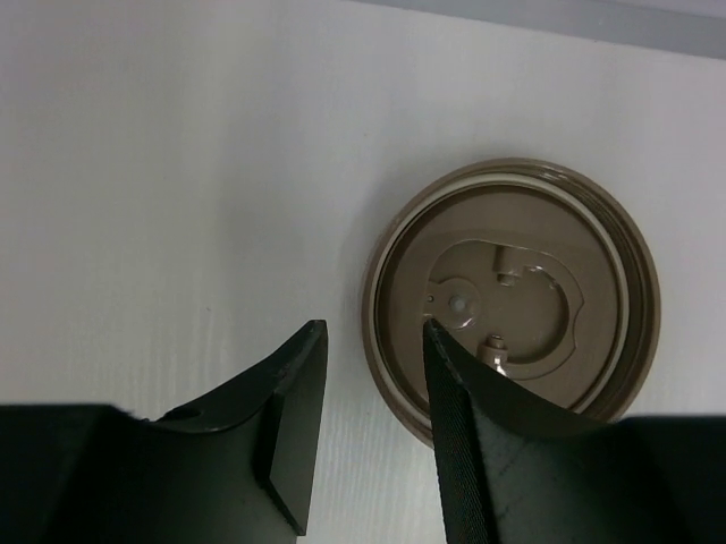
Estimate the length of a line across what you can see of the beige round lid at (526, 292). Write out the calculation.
Real size ≈ 11.6 cm
Endpoints: (363, 313), (656, 276)
Size in the image = √((656 - 363)² + (313 - 276)²) = 295 px
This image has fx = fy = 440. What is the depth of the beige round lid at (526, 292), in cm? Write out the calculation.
Distance from the camera = focal length × real size / size in the image = 440 × 11.6 / 295 = 17.3 cm
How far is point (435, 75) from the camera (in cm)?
17.1
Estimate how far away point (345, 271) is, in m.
0.17
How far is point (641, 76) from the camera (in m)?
0.18
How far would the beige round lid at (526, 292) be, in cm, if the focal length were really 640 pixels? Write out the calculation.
Distance from the camera = focal length × real size / size in the image = 640 × 11.6 / 295 = 25.2 cm
